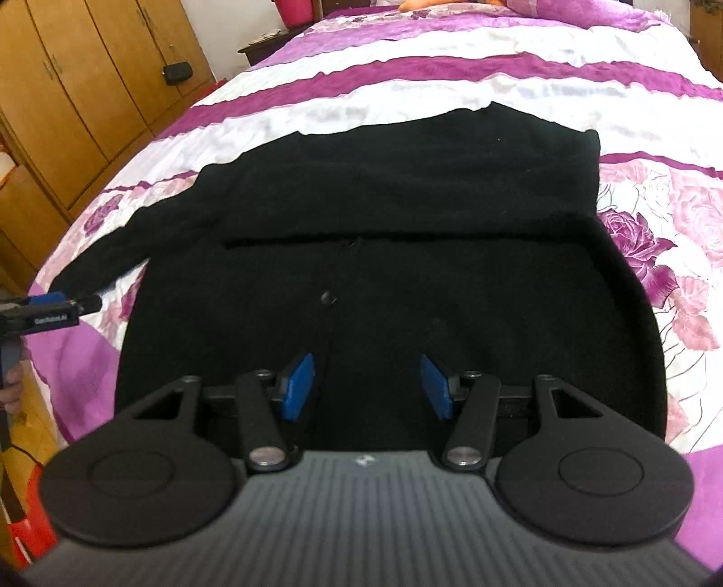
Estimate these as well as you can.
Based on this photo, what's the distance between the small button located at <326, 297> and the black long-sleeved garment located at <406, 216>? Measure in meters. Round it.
roughly 0.09 metres
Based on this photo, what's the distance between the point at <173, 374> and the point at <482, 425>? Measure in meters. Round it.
roughly 0.25 metres
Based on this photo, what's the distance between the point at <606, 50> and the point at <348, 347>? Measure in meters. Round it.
roughly 0.74 metres
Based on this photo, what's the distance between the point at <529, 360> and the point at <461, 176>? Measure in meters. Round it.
roughly 0.18 metres
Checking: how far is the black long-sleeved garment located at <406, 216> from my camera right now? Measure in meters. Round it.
roughly 0.26 metres
